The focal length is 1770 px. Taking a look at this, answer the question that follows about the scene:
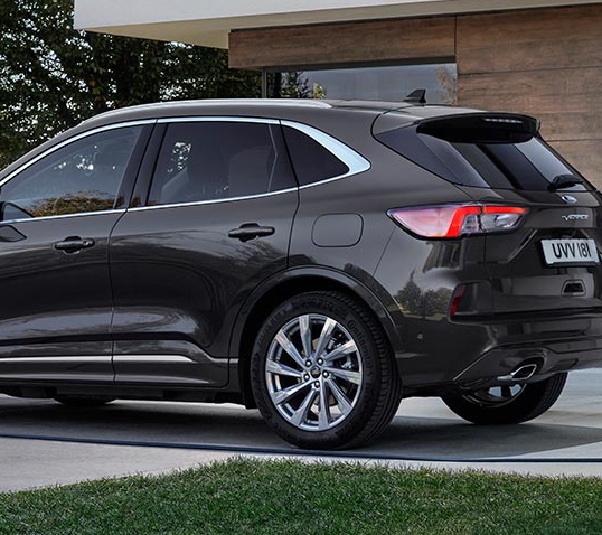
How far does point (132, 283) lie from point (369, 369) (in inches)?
59.9

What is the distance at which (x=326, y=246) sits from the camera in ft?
29.3

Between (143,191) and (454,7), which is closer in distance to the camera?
(143,191)

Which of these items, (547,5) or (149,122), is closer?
(149,122)

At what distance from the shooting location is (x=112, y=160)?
10.0 m

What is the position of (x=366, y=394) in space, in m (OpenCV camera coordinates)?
(0.33, 0.63, 8.86)

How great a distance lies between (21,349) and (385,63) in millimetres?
7843

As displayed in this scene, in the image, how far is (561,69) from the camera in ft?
51.8

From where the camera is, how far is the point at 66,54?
25252 mm

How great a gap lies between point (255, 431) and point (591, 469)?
2519 millimetres

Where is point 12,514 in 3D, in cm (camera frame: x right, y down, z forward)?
(-108, 93, 666)

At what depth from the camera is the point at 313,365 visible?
358 inches

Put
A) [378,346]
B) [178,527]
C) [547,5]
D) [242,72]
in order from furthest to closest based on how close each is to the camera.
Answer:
1. [242,72]
2. [547,5]
3. [378,346]
4. [178,527]

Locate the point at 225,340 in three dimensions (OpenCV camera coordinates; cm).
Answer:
(-40, 38, 930)

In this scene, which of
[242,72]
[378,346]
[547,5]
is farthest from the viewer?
[242,72]

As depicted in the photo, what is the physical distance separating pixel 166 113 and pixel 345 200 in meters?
1.44

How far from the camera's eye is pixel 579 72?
1567cm

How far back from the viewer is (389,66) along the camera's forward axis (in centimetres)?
1713

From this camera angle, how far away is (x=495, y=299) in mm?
8773

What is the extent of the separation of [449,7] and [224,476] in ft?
29.9

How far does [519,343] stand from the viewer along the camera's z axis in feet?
29.1

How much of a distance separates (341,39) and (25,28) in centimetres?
955
